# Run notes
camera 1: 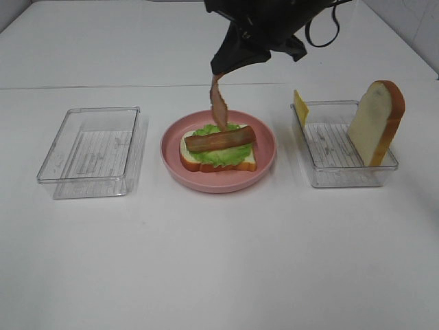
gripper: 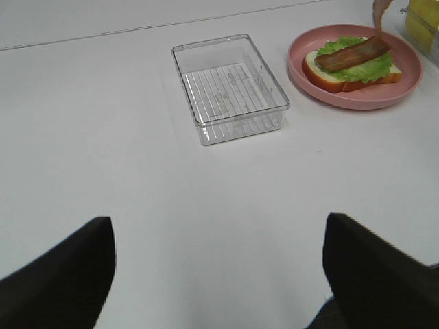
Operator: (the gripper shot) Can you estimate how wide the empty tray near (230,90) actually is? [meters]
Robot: Approximately 0.13 m.
